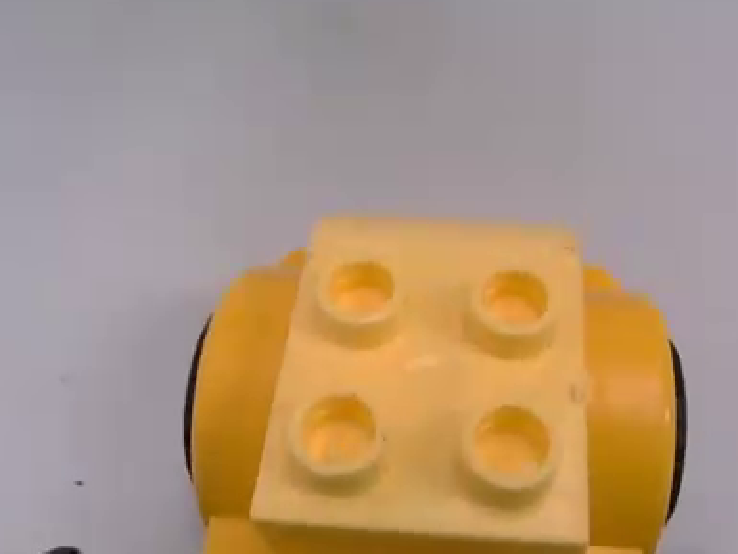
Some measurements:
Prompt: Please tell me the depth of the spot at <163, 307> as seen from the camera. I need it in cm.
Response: 13.3

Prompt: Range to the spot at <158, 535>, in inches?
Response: 4.3

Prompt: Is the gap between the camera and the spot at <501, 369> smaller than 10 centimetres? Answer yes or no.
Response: yes

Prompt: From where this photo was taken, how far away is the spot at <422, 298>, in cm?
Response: 8.2

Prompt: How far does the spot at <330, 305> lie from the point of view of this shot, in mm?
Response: 79

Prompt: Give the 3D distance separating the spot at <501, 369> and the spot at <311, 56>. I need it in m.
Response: 0.113

